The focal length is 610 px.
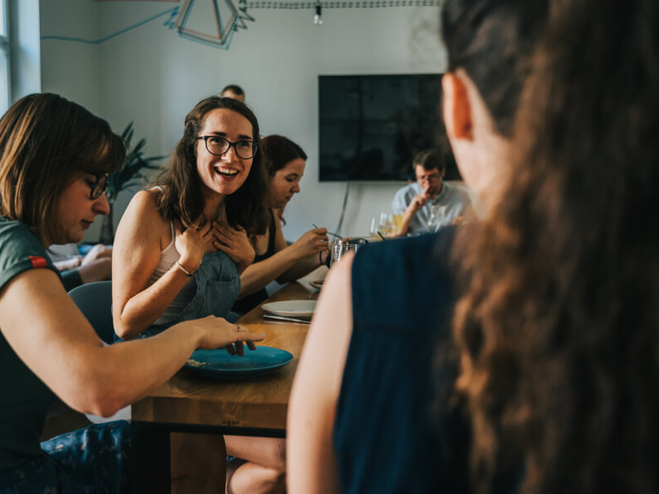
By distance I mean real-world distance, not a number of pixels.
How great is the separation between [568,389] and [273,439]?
1176 millimetres

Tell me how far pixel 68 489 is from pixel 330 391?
0.82m

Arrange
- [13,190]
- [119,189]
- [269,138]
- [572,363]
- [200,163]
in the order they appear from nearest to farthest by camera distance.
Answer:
[572,363] < [13,190] < [200,163] < [269,138] < [119,189]

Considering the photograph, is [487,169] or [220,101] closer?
[487,169]

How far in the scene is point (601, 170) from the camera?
16.3 inches

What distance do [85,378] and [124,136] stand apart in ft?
15.3

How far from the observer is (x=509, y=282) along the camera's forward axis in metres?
0.44

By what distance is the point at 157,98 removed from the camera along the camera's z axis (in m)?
5.36

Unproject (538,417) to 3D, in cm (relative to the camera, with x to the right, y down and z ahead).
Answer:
(15, 12, 44)

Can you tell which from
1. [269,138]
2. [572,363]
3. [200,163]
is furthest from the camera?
[269,138]

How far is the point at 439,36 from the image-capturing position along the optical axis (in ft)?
1.69

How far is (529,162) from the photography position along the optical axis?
428 millimetres

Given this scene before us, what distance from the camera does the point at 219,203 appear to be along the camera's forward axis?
203cm

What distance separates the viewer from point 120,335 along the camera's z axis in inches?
66.1

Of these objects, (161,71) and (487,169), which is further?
(161,71)

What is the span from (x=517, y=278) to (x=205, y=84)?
5.25 meters

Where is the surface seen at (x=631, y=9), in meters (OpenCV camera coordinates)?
(0.20, -0.16, 0.41)

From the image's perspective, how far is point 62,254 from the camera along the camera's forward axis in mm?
4201

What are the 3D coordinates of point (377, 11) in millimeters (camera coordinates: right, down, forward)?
(407, -2021, 5207)

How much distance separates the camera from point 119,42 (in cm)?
533

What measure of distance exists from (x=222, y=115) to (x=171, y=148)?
3.61 m

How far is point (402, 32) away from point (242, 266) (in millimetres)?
3882

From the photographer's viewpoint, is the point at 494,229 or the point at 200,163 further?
the point at 200,163
